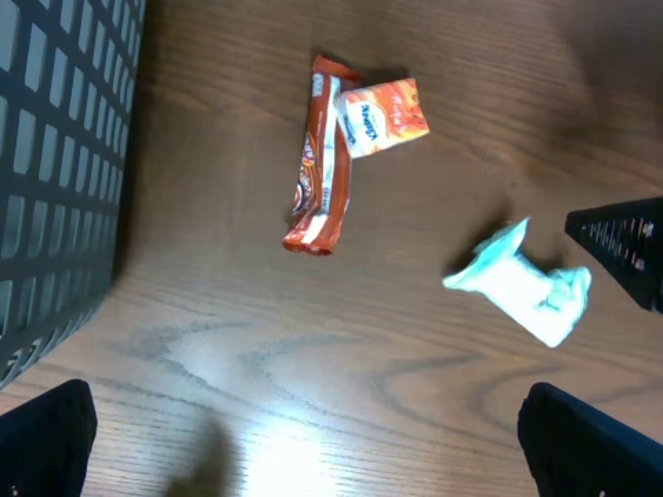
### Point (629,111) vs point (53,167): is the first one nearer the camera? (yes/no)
no

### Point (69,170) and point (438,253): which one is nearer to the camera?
point (69,170)

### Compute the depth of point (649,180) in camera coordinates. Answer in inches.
17.7

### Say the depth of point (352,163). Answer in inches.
16.2

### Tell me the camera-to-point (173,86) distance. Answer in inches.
15.4

